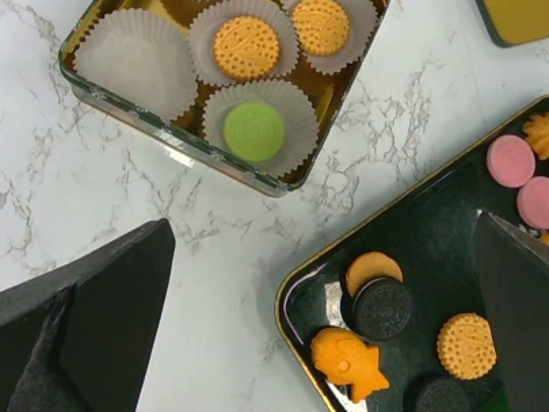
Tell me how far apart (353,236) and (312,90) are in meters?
0.111

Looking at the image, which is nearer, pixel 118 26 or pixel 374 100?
pixel 118 26

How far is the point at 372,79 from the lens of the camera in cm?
42.0

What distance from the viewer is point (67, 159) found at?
37.0 centimetres

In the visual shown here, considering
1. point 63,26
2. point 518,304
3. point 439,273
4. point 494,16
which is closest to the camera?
point 518,304

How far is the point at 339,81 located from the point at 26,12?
0.223 meters

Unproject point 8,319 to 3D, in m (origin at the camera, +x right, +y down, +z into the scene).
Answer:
(-0.040, 0.017, 0.086)

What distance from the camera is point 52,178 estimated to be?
1.202 ft

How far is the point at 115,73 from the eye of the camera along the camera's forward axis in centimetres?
35.1

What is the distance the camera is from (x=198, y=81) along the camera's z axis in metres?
0.362

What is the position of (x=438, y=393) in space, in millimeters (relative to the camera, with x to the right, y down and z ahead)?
(118, 135, 383)

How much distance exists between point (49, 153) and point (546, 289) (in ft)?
1.117

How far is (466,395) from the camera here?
0.401 metres

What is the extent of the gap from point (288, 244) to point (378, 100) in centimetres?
13.7

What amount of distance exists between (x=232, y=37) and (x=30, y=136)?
0.152 meters

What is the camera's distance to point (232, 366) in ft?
1.231

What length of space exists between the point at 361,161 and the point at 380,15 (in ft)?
0.364

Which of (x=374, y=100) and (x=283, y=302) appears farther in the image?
(x=374, y=100)

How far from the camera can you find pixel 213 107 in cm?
36.2

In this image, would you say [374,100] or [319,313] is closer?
[319,313]

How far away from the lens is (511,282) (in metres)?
0.118

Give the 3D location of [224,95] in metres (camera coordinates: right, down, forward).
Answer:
(-0.034, -0.076, 0.364)

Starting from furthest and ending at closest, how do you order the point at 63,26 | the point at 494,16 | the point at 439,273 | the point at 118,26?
1. the point at 494,16
2. the point at 439,273
3. the point at 63,26
4. the point at 118,26
